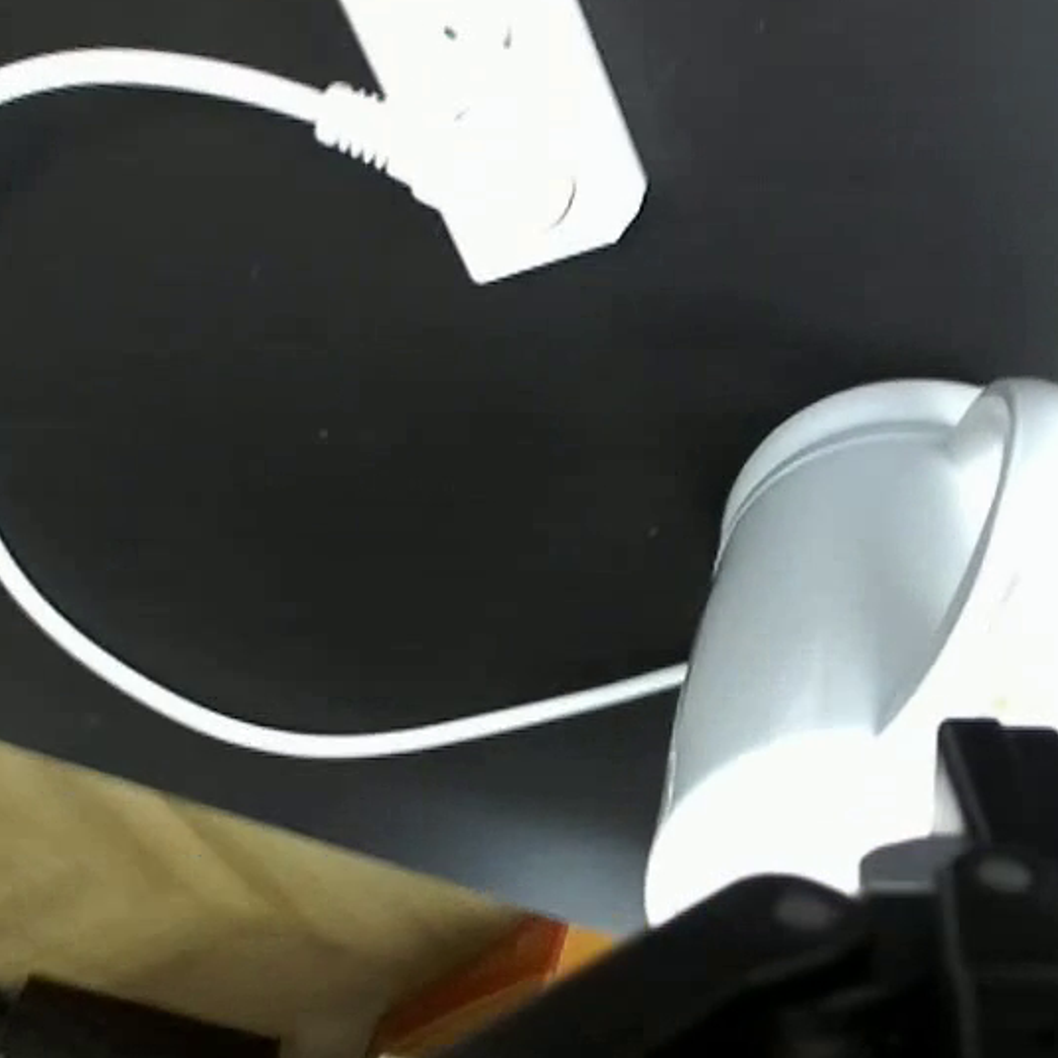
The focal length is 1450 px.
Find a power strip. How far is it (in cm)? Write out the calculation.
Pixel: (462, 4)
Edges: (397, 119), (592, 36)
Apparent span = sqrt((592 - 397)^2 + (119 - 36)^2) = 212 px
Actual span ≈ 6.1 cm
Distance from the camera = focal length * actual span / apparent span = 1450 * 6.1 / 212 = 41.7 cm
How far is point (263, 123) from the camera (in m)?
0.440
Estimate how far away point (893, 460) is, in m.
0.424
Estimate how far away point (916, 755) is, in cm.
33.1
